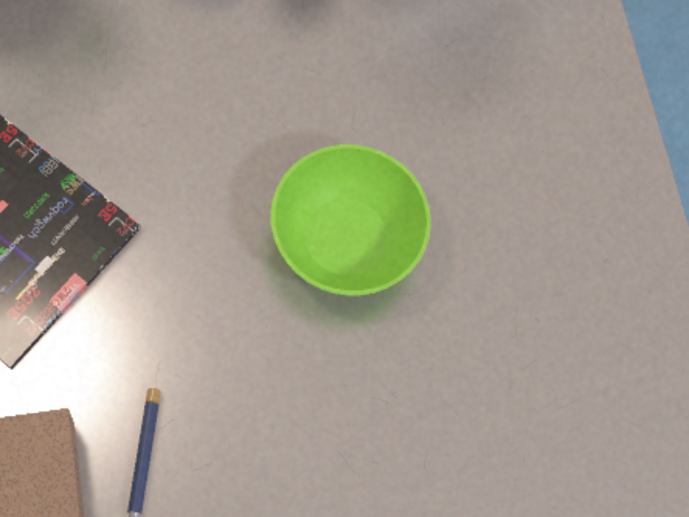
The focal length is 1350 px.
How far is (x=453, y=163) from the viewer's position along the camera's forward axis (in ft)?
3.306

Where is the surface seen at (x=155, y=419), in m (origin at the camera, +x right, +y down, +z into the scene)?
(-0.128, 0.109, 0.914)

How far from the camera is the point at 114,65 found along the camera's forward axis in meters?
1.006

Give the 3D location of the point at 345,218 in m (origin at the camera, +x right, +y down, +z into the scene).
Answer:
(0.001, -0.029, 0.980)

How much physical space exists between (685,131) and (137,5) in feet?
3.604

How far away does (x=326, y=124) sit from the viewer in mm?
1008

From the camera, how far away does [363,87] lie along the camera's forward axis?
102.1cm

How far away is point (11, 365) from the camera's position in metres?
0.914

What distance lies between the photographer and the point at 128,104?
3.270ft

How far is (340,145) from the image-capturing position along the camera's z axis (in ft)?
3.145

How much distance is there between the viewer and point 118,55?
1009 mm

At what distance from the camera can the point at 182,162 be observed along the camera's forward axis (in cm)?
98.6

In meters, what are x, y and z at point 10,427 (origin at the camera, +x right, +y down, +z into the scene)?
(-0.214, 0.108, 0.862)

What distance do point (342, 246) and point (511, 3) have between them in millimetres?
248
